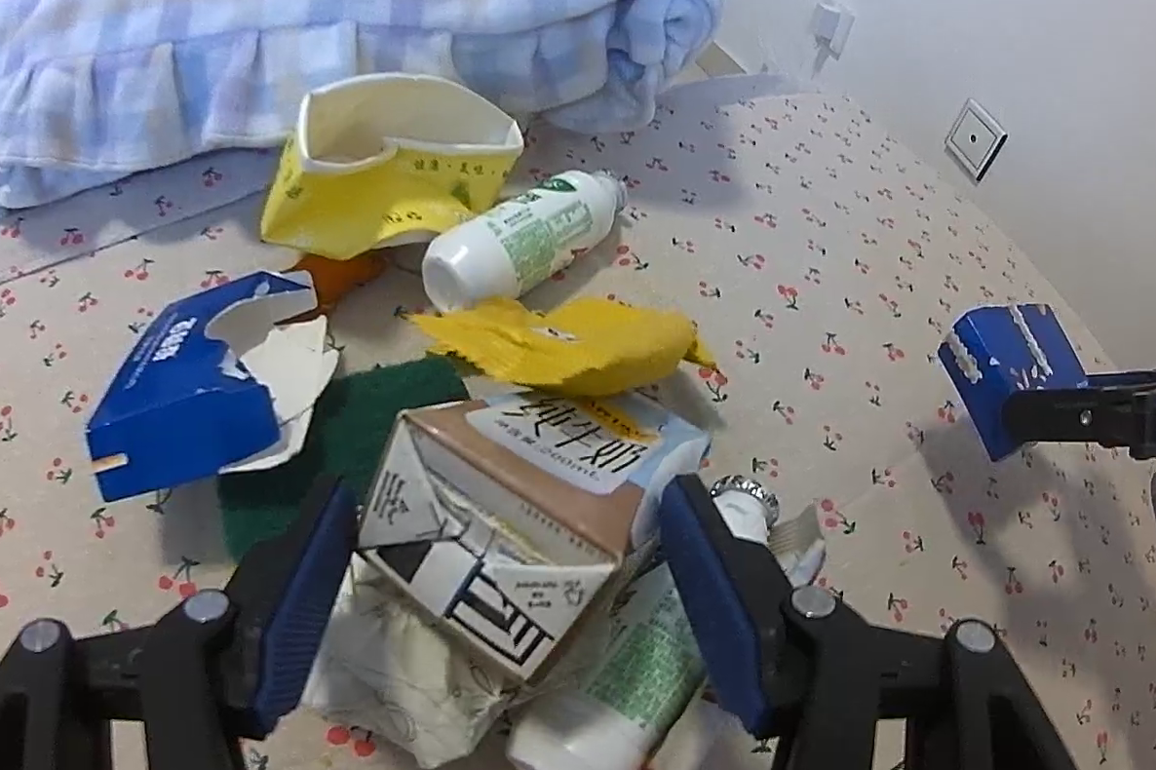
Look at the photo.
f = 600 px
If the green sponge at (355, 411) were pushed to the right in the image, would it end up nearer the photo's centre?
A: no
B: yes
B

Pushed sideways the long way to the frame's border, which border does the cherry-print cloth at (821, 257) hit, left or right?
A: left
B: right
A

